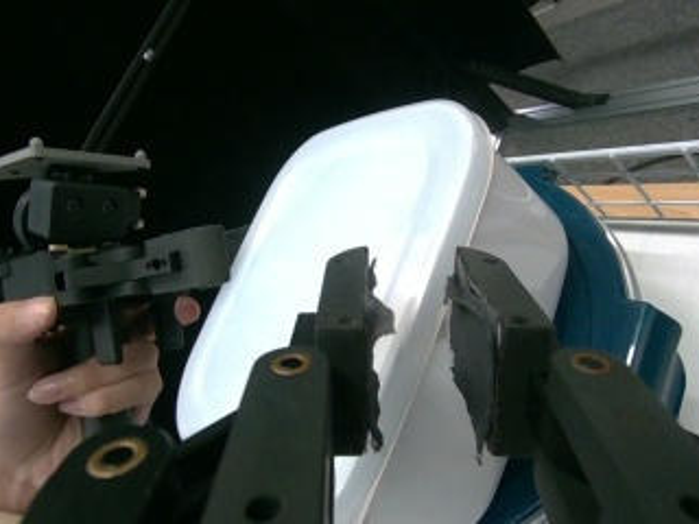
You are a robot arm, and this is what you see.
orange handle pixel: No orange handle in view
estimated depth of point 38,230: 243 millimetres
